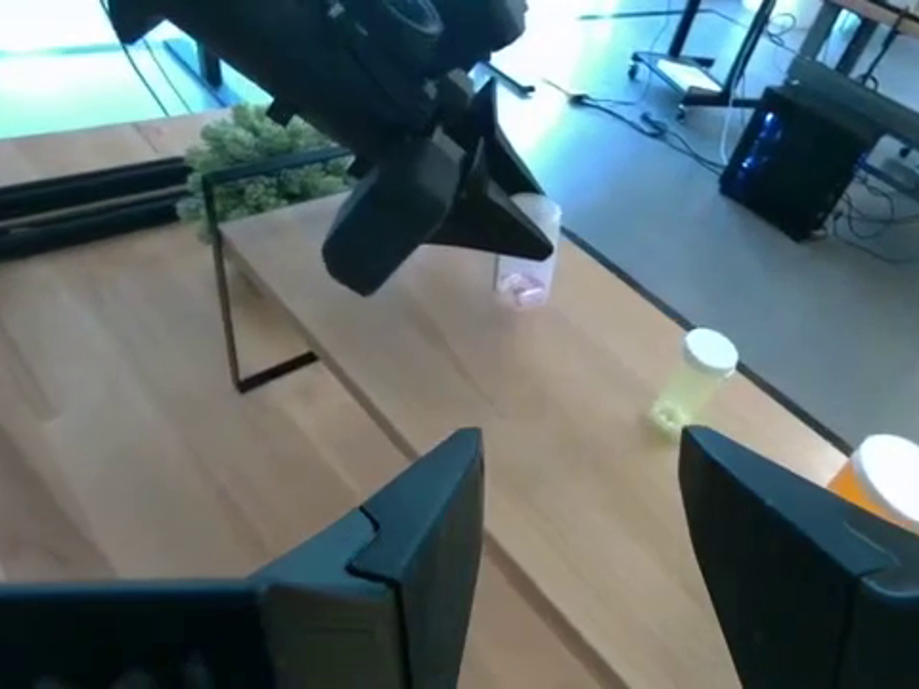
Prompt: What's the along-axis gap between the gripper tips and the yellow bottle near (709, 353)? [inches] Round it.
Response: 7 inches forward.

Prompt: Does reaching the yellow bottle near (709, 353) mean moving the hand left or right?
Response: Right, that's it.

